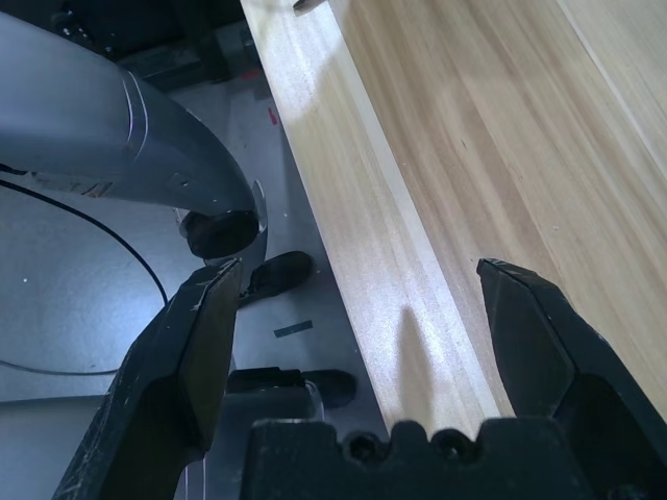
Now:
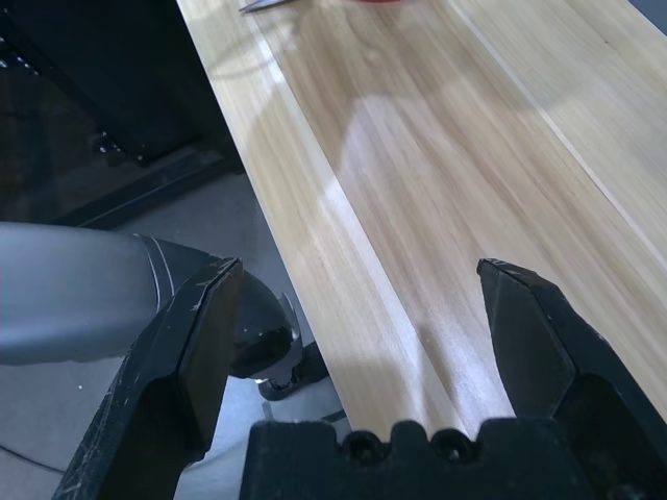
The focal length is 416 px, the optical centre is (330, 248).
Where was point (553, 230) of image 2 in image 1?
[541, 78]
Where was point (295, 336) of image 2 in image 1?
[261, 229]
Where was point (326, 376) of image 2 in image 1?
[284, 292]
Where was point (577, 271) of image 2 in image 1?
[558, 115]
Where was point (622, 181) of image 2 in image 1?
[612, 41]
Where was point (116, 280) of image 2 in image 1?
[87, 90]
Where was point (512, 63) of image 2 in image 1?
out of view
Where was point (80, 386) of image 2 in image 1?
[25, 281]
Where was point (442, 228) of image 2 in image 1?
[435, 64]
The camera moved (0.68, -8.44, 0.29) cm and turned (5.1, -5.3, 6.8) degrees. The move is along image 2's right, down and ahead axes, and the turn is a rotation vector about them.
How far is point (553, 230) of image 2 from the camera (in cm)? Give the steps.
In image 1: (541, 78)
Lens distortion: small
With the camera's turn undone = (541, 78) rotated by (-5.1, 5.3, -6.8) degrees = (563, 86)
Shift in y = 86 - 230 = -144 px
Pixels from centre = 86 - 248 = -162 px
Depth = (focal length × move down - pixels from centre × move ahead) / shift = (416 × (-8.44) - (-162) × 0.29) / (-144) = (-3511.04 - (-46.98)) / (-144) = -3464.06 / (-144) = 24.1 cm
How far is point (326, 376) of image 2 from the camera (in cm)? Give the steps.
In image 1: (284, 292)
Lens distortion: small
With the camera's turn undone = (284, 292) rotated by (-5.1, 5.3, -6.8) degrees = (330, 332)
Shift in y = 332 - 376 = -44 px
Pixels from centre = 332 - 248 = 84 px
Depth = (focal length × move down - pixels from centre × move ahead) / shift = (416 × (-8.44) - 84 × 0.29) / (-44) = (-3511.04 - 24.36) / (-44) = -3535.4 / (-44) = 80.4 cm
